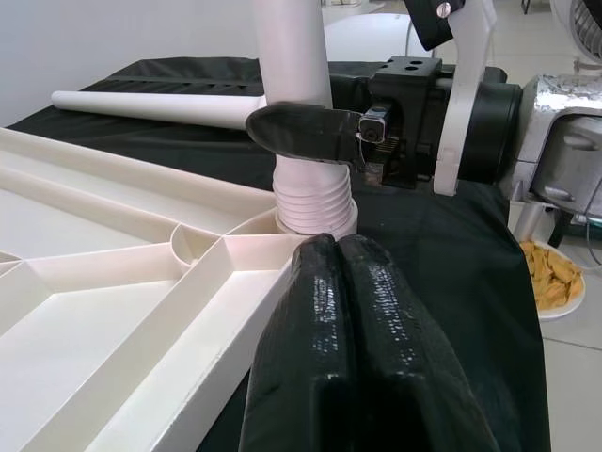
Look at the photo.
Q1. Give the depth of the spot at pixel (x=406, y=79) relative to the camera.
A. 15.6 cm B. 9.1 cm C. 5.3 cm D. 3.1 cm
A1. A.

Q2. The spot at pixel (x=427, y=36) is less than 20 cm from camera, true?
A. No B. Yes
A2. B.

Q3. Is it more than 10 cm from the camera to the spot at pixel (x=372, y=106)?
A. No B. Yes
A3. B.

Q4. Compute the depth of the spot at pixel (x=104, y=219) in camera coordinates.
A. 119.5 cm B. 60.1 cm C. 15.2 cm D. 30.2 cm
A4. D.

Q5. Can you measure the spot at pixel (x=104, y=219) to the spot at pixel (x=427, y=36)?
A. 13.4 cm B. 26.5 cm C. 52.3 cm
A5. B.

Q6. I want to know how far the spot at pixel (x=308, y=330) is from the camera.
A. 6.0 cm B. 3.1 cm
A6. A.

